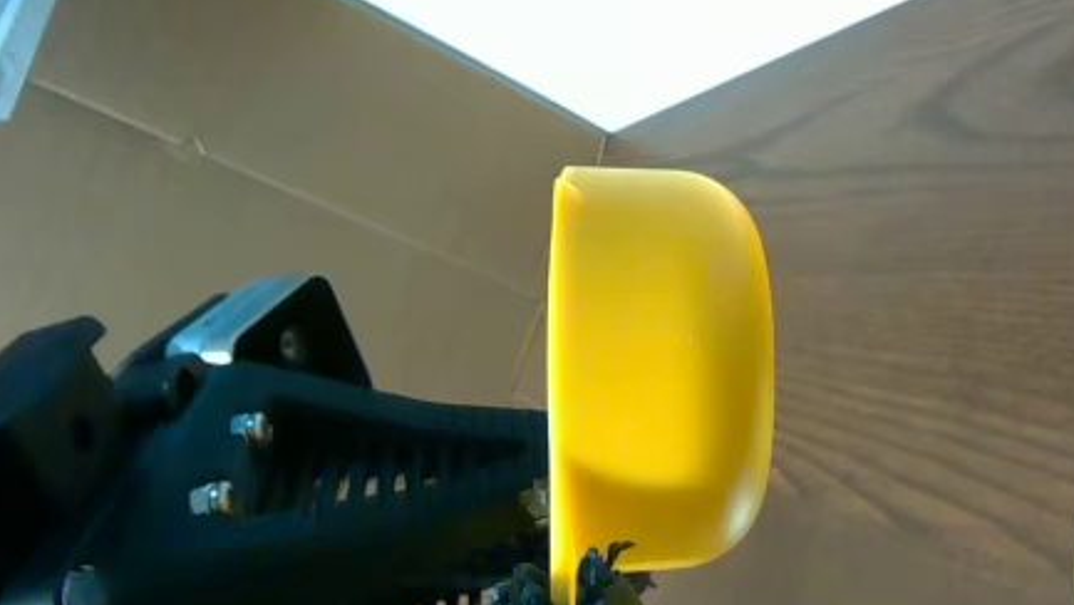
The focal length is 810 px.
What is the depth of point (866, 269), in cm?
49.3
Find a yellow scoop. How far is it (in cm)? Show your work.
Position in the image: (658, 331)
Edge pixels: (661, 172), (661, 569)
Apparent size = 569 - 172 = 397 px
Real size: about 5.4 cm
Depth = focal length * real size / apparent size = 810 * 5.4 / 397 = 11.0 cm
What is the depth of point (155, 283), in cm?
81.4
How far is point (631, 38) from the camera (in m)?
0.758
